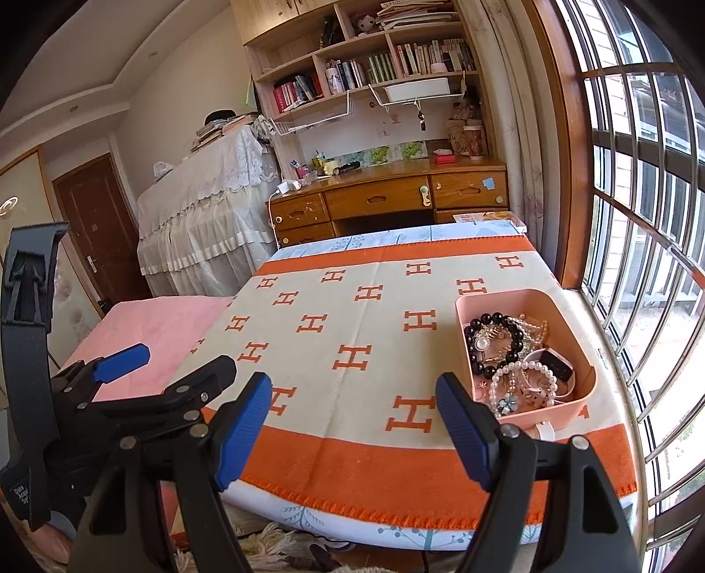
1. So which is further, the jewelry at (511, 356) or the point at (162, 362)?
The point at (162, 362).
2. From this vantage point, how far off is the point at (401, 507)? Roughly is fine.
Around 178 mm.
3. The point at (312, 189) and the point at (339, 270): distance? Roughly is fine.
Around 812 mm.
